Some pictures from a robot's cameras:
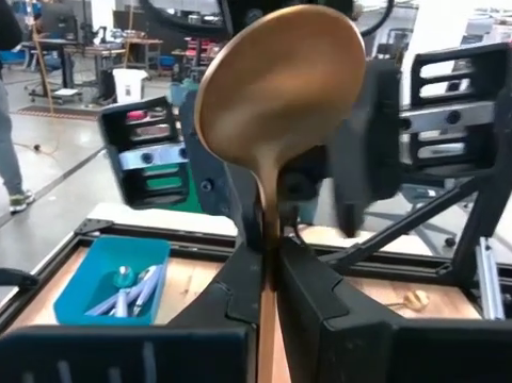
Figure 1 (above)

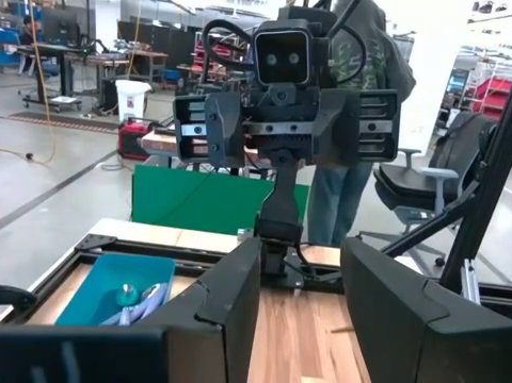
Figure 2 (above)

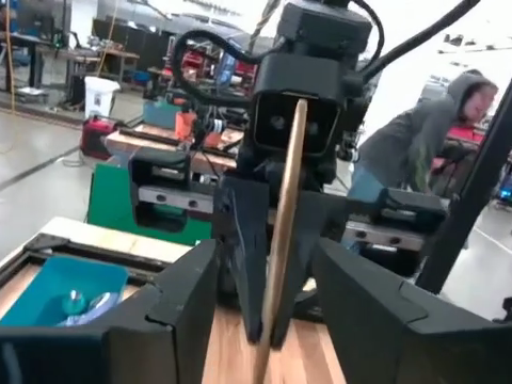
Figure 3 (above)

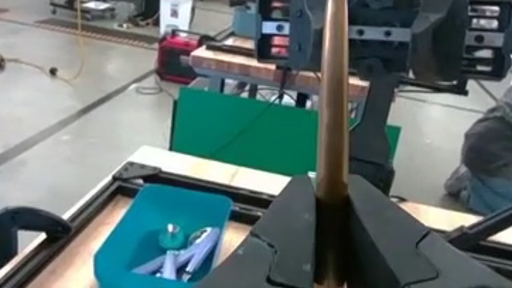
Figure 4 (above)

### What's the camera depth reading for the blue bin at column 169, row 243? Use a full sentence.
The blue bin at column 169, row 243 has a depth from the camera of 63.1 cm.

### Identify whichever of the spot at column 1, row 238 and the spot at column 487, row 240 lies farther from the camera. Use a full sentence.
Given the spot at column 1, row 238 and the spot at column 487, row 240, the farther one from the lens is the spot at column 487, row 240.

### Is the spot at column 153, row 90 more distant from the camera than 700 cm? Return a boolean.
false

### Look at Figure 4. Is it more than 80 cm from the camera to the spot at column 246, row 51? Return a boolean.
true

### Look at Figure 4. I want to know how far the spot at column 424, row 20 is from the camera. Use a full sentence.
The range from the camera to the spot at column 424, row 20 is 26.8 cm.

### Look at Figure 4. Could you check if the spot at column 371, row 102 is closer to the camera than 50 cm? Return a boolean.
false

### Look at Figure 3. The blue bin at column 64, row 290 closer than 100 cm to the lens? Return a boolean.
true

